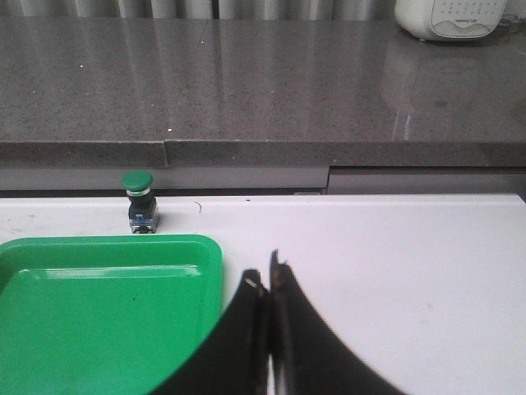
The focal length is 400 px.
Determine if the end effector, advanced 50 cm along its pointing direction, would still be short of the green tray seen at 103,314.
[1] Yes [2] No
[2] No
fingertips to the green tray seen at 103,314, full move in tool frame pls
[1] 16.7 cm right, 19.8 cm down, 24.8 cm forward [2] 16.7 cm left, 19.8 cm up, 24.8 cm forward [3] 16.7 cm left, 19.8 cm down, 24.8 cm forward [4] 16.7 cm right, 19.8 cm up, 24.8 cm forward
[3] 16.7 cm left, 19.8 cm down, 24.8 cm forward
